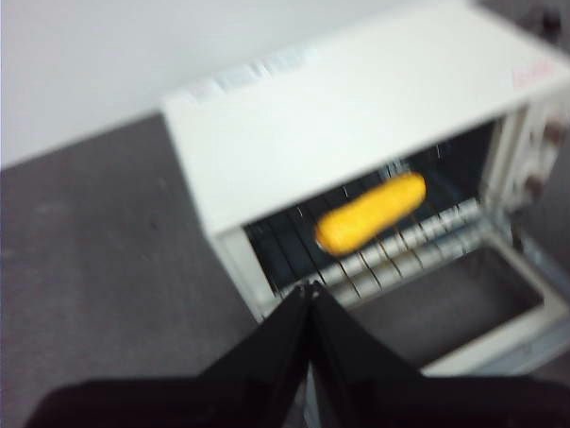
<question>Should an alarm that triggers when the corn is left of the gripper in the camera view stay silent? Return JSON.</question>
<answer>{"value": "yes"}</answer>
<question>Which way, left or right, would I slide the gripper in a photo edit to move it away from the corn? Return JSON.</question>
<answer>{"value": "left"}</answer>
